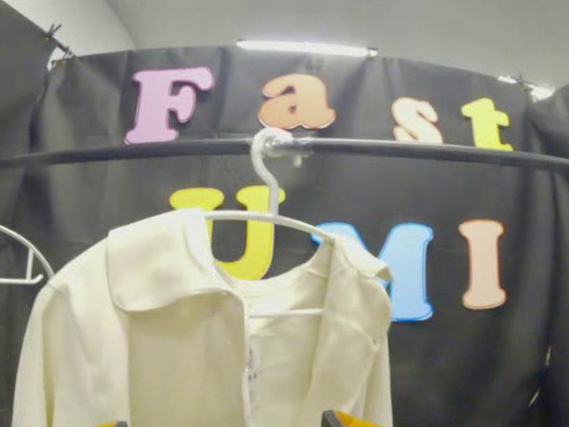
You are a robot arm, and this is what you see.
> At which pixel can you see a black rail, and how far away, in cm? Answer in JSON.
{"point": [409, 152], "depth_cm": 39}
> The cream shirt at (199, 384) — depth in cm? Roughly is fine. Answer in JSON.
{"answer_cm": 27}
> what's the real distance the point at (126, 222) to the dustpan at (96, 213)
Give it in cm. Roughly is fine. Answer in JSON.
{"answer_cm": null}
> what is distance of the point at (170, 259) to the camera
Give it in cm. Roughly is fine. Answer in JSON.
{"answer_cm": 26}
> Depth estimate for the point at (350, 171), please. Give it in cm. Roughly is fine. Answer in JSON.
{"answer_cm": 94}
